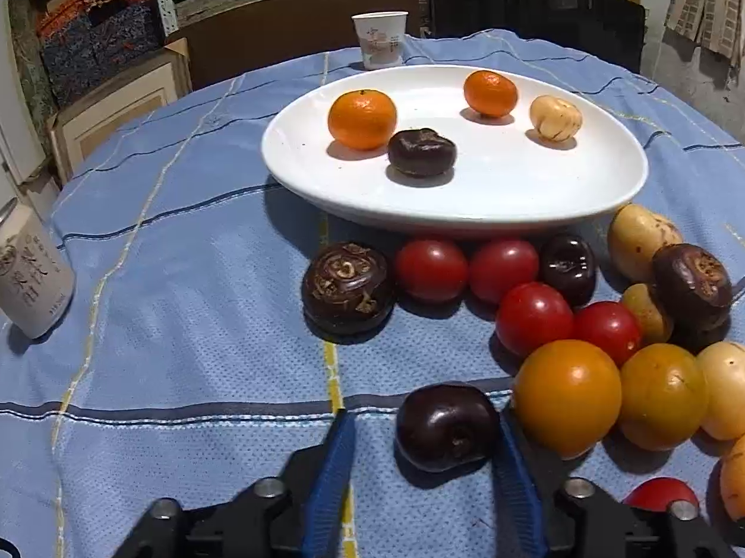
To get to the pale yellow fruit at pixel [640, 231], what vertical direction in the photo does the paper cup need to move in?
down

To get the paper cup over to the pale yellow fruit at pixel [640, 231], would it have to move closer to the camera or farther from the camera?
closer

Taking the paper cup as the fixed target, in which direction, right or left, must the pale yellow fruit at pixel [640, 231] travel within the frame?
left

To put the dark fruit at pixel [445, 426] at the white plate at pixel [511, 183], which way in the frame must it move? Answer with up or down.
up

